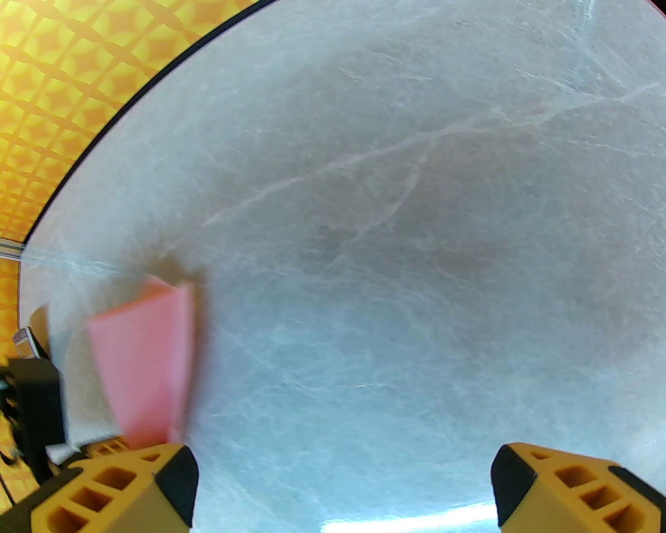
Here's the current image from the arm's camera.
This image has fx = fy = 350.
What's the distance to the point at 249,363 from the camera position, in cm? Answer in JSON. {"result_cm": 21.4}
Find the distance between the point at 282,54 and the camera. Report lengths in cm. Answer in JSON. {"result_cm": 23.9}
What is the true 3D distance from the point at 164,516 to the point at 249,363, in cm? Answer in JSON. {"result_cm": 15.2}
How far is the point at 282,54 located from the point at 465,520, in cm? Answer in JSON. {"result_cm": 35.6}
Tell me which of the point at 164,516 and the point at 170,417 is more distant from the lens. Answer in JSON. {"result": "point at 170,417"}
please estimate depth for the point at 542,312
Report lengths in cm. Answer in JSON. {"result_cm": 15.0}
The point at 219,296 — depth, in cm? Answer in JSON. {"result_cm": 23.0}
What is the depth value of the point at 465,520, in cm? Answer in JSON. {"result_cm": 15.0}
